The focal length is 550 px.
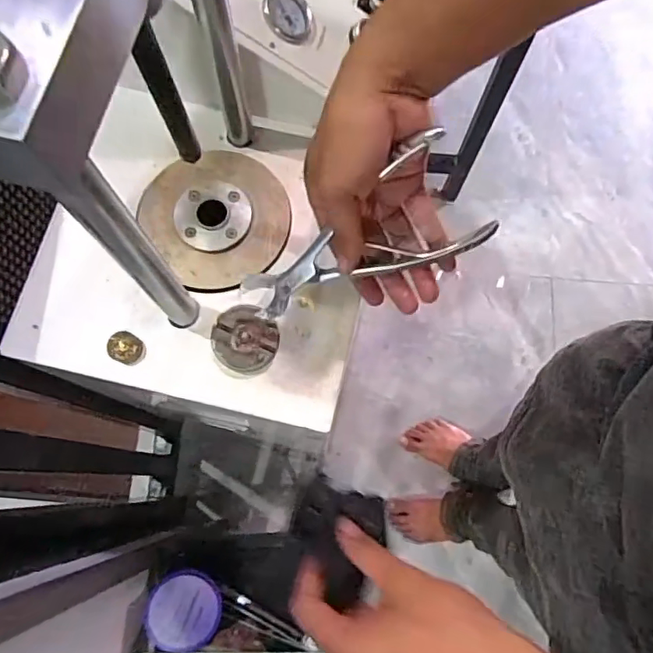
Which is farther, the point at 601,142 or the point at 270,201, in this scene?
the point at 601,142

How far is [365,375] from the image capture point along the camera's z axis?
127.9 cm

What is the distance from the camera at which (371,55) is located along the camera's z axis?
0.31 meters

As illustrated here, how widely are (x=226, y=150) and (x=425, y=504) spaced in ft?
3.02

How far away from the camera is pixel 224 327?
456mm

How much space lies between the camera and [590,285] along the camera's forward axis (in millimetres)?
1335

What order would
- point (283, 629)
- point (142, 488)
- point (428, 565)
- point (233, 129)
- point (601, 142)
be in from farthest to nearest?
point (601, 142)
point (428, 565)
point (142, 488)
point (283, 629)
point (233, 129)

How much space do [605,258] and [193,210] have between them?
1.17 meters

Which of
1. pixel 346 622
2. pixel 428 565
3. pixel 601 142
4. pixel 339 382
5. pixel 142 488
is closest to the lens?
pixel 346 622

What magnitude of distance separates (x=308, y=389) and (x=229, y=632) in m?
0.46

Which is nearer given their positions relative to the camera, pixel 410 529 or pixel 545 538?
pixel 545 538

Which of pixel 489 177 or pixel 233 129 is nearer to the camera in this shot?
pixel 233 129

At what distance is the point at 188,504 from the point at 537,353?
843 mm

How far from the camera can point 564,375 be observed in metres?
0.54

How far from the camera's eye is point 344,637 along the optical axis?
1.004 ft

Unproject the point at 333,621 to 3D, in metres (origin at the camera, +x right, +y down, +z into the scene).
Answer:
(0.004, 0.168, 0.315)

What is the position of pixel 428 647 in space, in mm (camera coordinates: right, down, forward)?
(55, 172, 296)

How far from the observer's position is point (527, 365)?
1263 mm

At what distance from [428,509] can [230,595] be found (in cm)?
55.4

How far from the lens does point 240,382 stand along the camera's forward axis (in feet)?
1.48

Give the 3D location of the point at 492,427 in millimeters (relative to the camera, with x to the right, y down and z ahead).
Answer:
(367, 223, 1219)

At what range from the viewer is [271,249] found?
48.1cm
